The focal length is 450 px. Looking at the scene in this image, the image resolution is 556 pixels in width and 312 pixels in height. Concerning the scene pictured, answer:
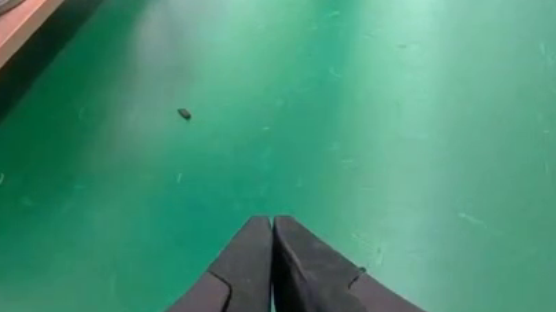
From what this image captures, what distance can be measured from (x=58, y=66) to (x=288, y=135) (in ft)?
0.699

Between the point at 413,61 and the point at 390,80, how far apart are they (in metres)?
0.023

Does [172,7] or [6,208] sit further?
[172,7]

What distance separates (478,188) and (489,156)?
0.073 feet

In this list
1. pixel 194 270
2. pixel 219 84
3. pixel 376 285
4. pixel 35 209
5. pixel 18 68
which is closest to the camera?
pixel 376 285

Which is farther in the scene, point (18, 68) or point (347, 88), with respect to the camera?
point (18, 68)

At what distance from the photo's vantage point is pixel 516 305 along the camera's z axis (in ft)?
0.644

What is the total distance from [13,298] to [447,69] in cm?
28.8

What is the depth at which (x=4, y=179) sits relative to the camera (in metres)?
0.282

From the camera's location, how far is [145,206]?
0.830 ft

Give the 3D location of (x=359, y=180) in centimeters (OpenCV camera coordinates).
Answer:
(4.3, 1.3, 24.6)

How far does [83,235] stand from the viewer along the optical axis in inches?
9.66

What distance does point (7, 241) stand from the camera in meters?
0.250

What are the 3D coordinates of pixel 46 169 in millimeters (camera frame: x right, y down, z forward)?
(-155, 9, 282)

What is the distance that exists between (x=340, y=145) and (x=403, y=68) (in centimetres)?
7.5

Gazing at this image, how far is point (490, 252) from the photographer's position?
212mm

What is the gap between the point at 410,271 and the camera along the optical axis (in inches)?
8.31

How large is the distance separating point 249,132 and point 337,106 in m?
0.057

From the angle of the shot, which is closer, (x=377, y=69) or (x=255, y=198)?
(x=255, y=198)

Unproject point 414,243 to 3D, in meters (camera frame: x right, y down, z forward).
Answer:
(0.065, 0.042, 0.219)

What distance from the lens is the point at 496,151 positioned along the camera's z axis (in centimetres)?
24.6

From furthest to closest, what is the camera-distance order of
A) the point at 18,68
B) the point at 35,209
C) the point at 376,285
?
the point at 18,68
the point at 35,209
the point at 376,285

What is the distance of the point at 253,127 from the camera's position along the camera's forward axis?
0.921 feet
